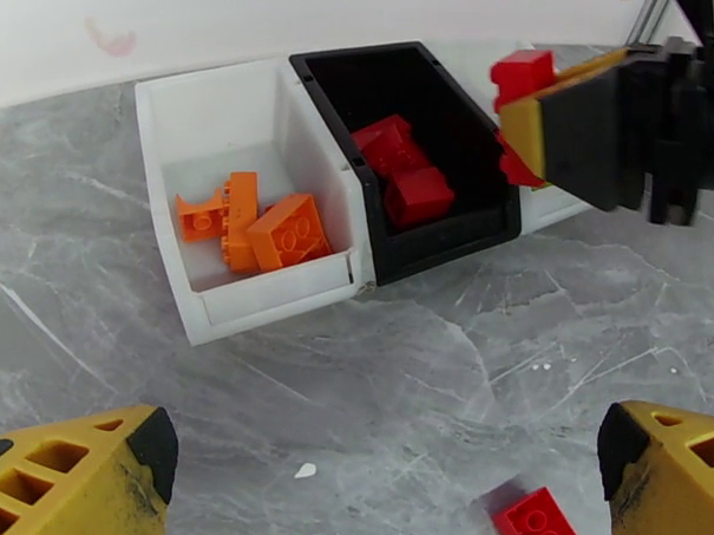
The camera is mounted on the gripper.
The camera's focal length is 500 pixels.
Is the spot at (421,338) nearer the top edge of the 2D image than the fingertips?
Yes.
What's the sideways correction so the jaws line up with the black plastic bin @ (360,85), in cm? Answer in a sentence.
The sideways correction needed to align the end effector with the black plastic bin @ (360,85) is 2.5 cm to the left.
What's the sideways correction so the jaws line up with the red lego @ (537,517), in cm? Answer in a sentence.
The sideways correction needed to align the end effector with the red lego @ (537,517) is 8.3 cm to the right.
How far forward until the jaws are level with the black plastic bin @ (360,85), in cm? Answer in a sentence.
In the pointing direction, the distance still to close between the jaws and the black plastic bin @ (360,85) is 34.8 cm.
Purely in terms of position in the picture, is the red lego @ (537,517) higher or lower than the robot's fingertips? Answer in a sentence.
In the picture, the red lego @ (537,517) appears lower than the robot's fingertips.
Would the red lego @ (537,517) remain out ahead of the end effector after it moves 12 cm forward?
No
